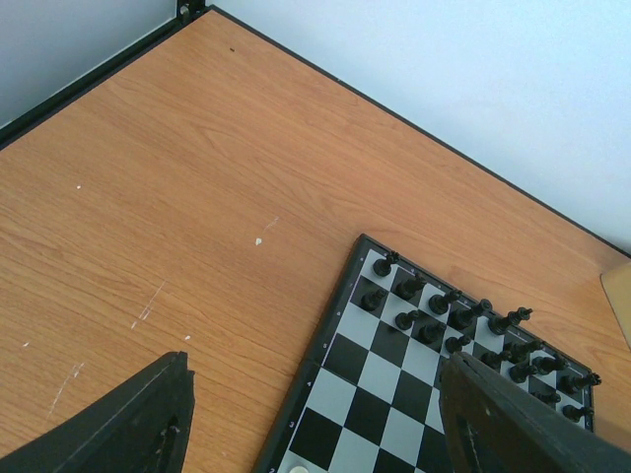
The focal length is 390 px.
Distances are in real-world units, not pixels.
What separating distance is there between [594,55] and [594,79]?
0.093 ft

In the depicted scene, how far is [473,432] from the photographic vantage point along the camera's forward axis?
0.08m

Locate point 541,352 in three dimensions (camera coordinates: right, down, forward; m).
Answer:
(0.232, 0.116, 0.386)

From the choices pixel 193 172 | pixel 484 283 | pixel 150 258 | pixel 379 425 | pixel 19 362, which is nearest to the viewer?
pixel 19 362

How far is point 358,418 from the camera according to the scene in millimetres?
290

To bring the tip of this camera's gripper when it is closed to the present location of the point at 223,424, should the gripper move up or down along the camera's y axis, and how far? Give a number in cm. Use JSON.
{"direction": "down", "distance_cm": 9.8}

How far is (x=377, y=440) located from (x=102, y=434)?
0.27 meters

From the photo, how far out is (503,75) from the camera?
477mm

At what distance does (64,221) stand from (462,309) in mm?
360

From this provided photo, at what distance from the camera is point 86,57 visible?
0.45 m

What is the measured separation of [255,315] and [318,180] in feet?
0.56

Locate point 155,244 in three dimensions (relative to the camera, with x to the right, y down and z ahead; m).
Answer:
(-0.132, 0.006, 0.323)

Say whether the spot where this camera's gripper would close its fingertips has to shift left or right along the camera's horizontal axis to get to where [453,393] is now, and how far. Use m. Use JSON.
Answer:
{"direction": "right", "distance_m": 0.033}

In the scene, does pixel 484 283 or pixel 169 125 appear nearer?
pixel 169 125

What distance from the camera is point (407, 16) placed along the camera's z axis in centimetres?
47.1

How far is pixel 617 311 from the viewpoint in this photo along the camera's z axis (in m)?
0.48

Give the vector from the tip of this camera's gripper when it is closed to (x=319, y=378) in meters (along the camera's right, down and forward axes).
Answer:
(0.004, 0.074, 0.201)

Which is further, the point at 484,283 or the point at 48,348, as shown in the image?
the point at 484,283

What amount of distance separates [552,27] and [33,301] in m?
0.56

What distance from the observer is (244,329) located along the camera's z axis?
312mm

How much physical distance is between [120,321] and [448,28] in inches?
18.69

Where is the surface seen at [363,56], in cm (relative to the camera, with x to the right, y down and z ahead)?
(7.0, -24.9, 52.9)

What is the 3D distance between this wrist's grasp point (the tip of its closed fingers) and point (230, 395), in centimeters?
21.4

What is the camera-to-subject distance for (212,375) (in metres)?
0.29

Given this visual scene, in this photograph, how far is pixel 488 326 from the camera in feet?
1.24

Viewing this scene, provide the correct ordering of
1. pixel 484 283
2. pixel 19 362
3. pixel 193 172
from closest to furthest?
pixel 19 362 < pixel 193 172 < pixel 484 283

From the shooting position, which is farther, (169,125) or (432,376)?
(169,125)
